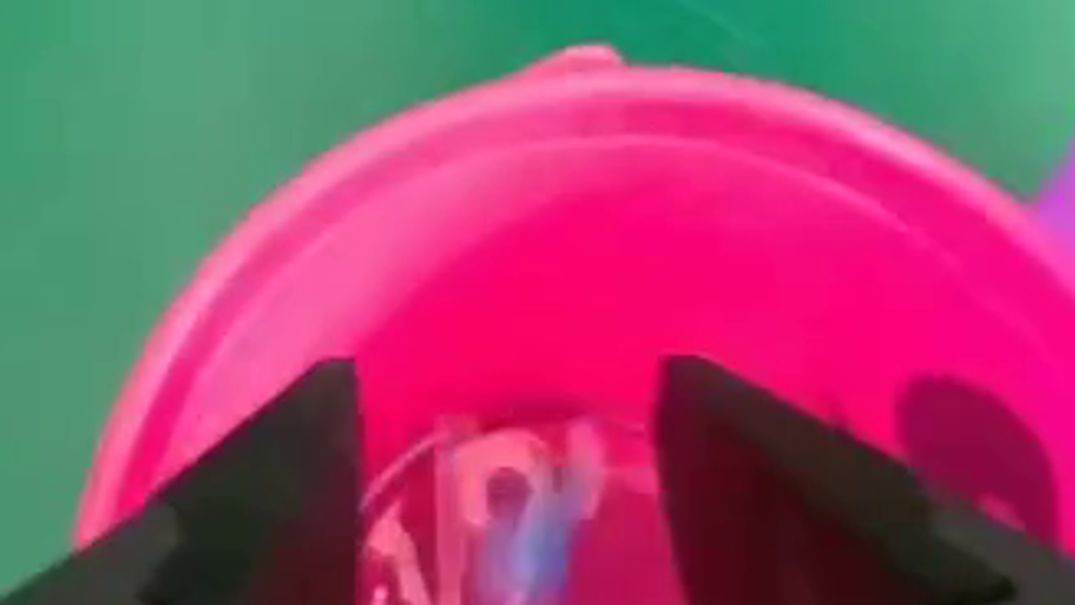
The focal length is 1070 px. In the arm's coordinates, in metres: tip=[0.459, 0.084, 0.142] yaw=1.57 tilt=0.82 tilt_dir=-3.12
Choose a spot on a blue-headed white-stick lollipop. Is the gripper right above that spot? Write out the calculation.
Blue-headed white-stick lollipop: pixel (534, 554)
Where the gripper would land: (485, 585)
Error right in the picture ≈ 0.010 m
Error up in the picture ≈ 0.006 m
Picture right, in the arm's axes = (cos(yaw), sin(yaw)) = (cos(1.57), sin(1.57)) = (0.001, 1.000)
Picture up, in the arm's axes = (-sin(yaw), cos(yaw)) = (-1.000, 0.001)
Move = error right × picture right + error up × picture up = 0.010 × (0.001, 1.000) + 0.006 × (-1.000, 0.001) = (-0.006, 0.010) m
New position = tip + move = (0.459, 0.084) + (-0.006, 0.010) = (0.453, 0.094) m
Length of the move = √((-0.006)² + 0.010²) = 0.012 m
Lined up (within 0.02 m)? 0.012 < 0.02, so yes
